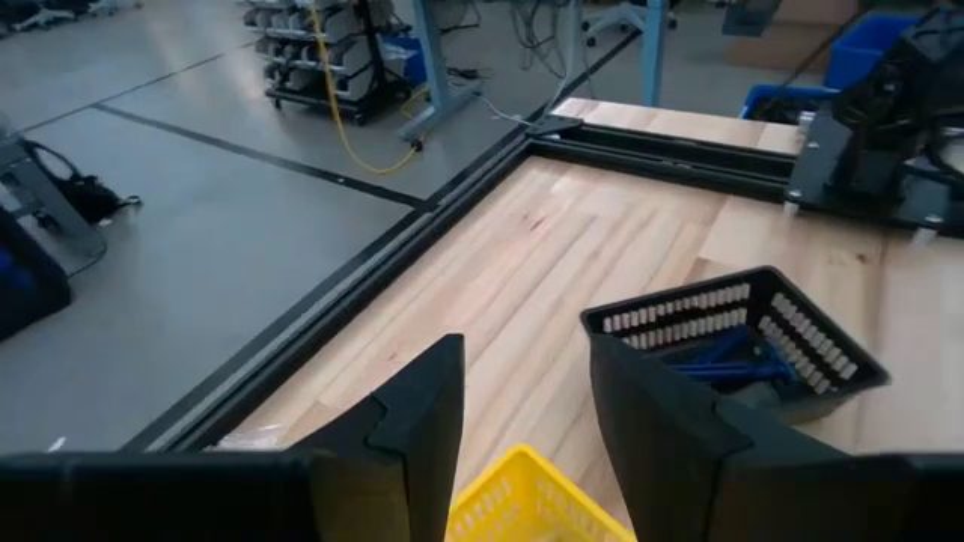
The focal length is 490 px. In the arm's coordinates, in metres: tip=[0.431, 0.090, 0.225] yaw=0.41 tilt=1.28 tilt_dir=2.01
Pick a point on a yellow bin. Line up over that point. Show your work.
Yellow bin: at (523, 505)
Where the gripper would land: below the image
Gap right in the image ≈ -0.008 m
Gap up in the image ≈ 0.073 m
Image right, in the arm's axes = (cos(yaw), sin(yaw)) = (cos(0.41), sin(0.41)) = (0.917, 0.399)
Image up, in the arm's axes = (-sin(yaw), cos(yaw)) = (-0.399, 0.917)
Move = gap right × image right + gap up × image up = -0.008 × (0.917, 0.399) + 0.073 × (-0.399, 0.917) = (-0.036, 0.064) m
Target = tip + move = (0.431, 0.090) + (-0.036, 0.064) = (0.395, 0.154) m
Length of the move = √((-0.036)² + 0.064²) = 0.073 m
Lined up already (within 0.02 m)? 0.073 ≥ 0.02, so no
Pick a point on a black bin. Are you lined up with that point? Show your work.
Black bin: at (668, 322)
Where the gripper would land: below the image
Gap right in the image ≈ 0.111 m
Gap up in the image ≈ 0.198 m
Image right, in the arm's axes = (cos(yaw), sin(yaw)) = (cos(0.41), sin(0.41)) = (0.917, 0.399)
Image up, in the arm's axes = (-sin(yaw), cos(yaw)) = (-0.399, 0.917)
Move = gap right × image right + gap up × image up = 0.111 × (0.917, 0.399) + 0.198 × (-0.399, 0.917) = (0.023, 0.226) m
Target = tip + move = (0.431, 0.090) + (0.023, 0.226) = (0.454, 0.316) m
Length of the move = √(0.023² + 0.226²) = 0.227 m
Lined up (within 0.02 m)? 0.227 ≥ 0.02, so no
